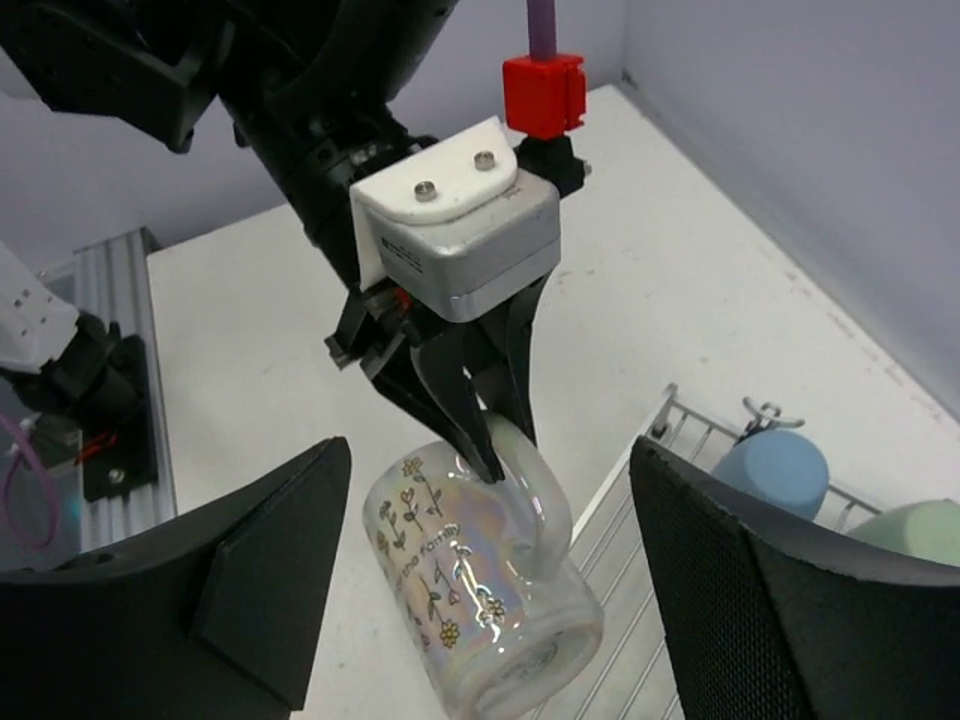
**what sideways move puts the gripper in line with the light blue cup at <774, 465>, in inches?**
That's 7 in to the right.

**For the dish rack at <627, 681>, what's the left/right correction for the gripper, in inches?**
4 in to the right, more or less.

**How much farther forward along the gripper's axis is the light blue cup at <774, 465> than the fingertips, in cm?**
11 cm in the pointing direction.

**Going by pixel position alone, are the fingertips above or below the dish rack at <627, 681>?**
The fingertips appear above the dish rack at <627, 681> in the image.

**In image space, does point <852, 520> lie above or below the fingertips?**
Point <852, 520> appears below the fingertips in the image.

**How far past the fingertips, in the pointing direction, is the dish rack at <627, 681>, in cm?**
I'd say 2 cm.

